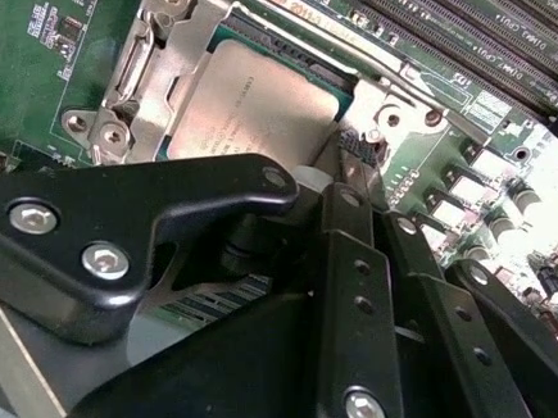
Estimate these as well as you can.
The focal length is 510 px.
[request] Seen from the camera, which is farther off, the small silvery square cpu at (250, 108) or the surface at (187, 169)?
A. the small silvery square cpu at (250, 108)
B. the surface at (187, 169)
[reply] A
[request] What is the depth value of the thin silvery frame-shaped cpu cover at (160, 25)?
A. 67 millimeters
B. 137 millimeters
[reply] B
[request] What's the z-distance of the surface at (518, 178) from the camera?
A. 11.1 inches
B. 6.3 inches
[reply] B
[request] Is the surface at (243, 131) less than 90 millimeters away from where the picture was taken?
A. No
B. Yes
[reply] A
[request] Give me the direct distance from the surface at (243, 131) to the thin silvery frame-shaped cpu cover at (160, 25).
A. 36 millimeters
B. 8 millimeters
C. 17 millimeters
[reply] A
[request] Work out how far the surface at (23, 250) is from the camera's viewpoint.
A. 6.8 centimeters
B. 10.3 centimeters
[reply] A
